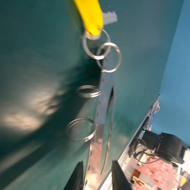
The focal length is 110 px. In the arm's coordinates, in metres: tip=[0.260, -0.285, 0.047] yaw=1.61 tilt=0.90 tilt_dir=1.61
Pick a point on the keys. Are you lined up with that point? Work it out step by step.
Keys: at (90, 13)
Where the gripper would land, going straight down: (68, 146)
Gap right in the picture: about 0.026 m
Gap up in the picture: about 0.110 m
Picture right, in the arm's axes = (cos(yaw), sin(yaw)) = (cos(1.61), sin(1.61)) = (-0.039, 0.999)
Picture up, in the arm's axes = (-sin(yaw), cos(yaw)) = (-0.999, -0.039)
Move = gap right * picture right + gap up * picture up = 0.026 * (-0.039, 0.999) + 0.110 * (-0.999, -0.039) = (-0.111, 0.022) m
Goal = tip + move = (0.260, -0.285) + (-0.111, 0.022) = (0.149, -0.263) m
Distance to move = sqrt((-0.111)^2 + 0.022^2) = 0.113 m
Lined up (within 0.02 m)? 0.113 >= 0.02, so no
